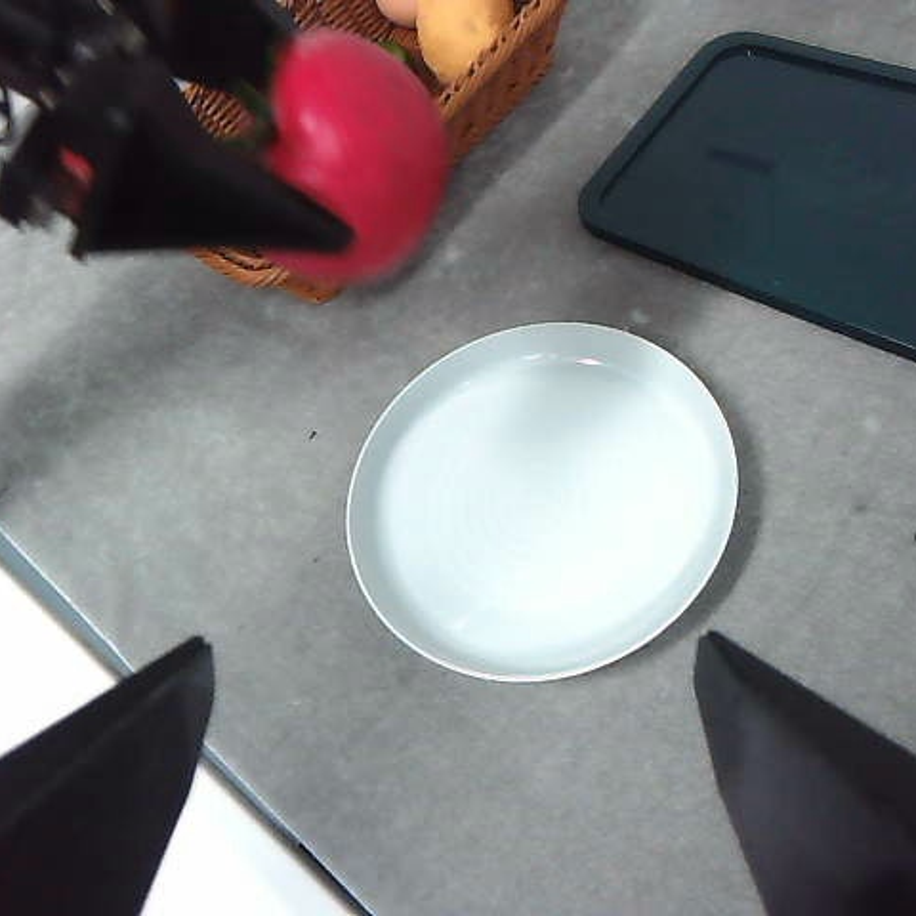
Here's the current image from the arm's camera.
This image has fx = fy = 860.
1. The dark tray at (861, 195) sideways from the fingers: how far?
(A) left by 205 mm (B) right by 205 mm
(B) right by 205 mm
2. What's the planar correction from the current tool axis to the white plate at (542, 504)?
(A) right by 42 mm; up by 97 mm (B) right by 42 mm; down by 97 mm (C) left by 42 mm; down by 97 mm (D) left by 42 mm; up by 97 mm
(B) right by 42 mm; down by 97 mm
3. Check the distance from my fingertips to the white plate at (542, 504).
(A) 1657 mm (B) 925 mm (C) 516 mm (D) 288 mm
(D) 288 mm
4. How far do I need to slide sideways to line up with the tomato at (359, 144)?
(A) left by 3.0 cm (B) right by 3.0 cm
(A) left by 3.0 cm
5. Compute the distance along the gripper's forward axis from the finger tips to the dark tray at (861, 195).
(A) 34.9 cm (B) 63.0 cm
(A) 34.9 cm
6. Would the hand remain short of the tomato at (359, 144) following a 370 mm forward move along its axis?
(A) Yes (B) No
(B) No
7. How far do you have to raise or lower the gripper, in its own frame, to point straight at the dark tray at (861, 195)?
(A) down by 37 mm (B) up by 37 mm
(B) up by 37 mm
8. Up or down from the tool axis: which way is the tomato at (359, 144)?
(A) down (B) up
(B) up
